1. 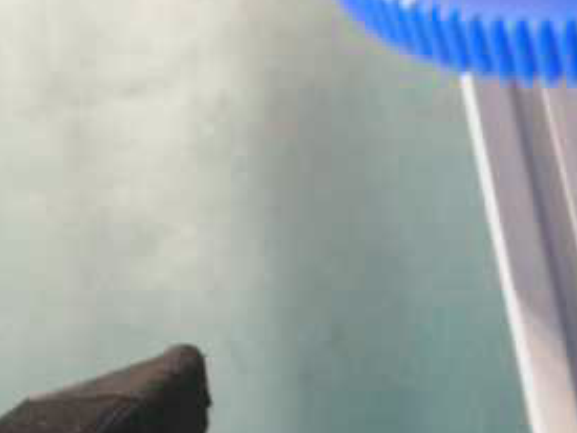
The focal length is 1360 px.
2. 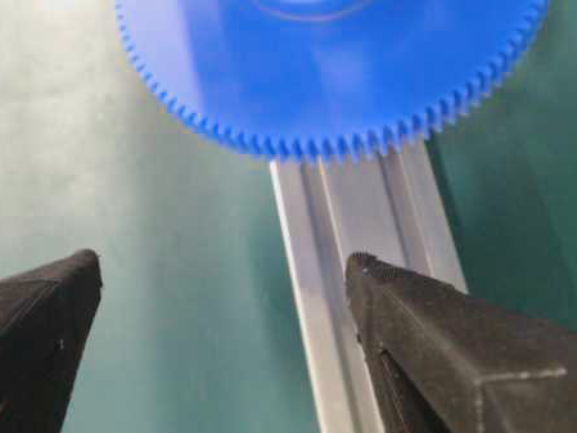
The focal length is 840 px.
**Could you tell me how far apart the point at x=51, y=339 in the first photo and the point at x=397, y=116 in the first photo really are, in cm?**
about 10.8 cm

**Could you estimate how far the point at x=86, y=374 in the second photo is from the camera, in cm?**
about 31.4 cm

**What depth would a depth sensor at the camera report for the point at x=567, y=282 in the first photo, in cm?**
about 30.6 cm

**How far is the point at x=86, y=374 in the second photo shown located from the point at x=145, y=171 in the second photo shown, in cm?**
about 9.2 cm

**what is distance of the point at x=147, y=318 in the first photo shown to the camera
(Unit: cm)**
about 35.5 cm

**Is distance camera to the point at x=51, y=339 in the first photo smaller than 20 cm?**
no

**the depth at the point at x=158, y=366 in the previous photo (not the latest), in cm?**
about 14.3 cm

